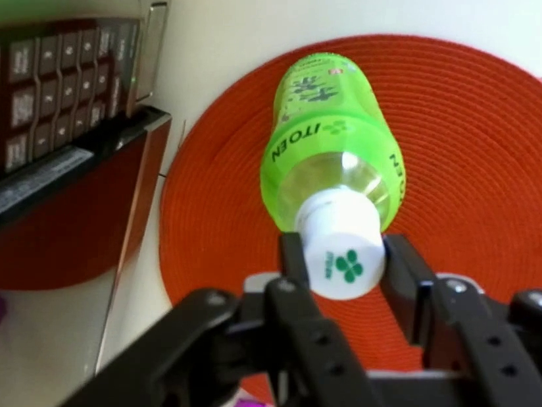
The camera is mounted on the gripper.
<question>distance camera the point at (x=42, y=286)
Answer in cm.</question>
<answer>48.1</answer>
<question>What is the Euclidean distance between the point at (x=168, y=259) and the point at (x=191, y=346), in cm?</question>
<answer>34.9</answer>
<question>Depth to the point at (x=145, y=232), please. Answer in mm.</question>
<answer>436</answer>
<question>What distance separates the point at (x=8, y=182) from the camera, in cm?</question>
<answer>22.1</answer>
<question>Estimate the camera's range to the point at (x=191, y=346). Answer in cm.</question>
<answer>10.1</answer>
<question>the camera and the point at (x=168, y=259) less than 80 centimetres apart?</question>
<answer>yes</answer>
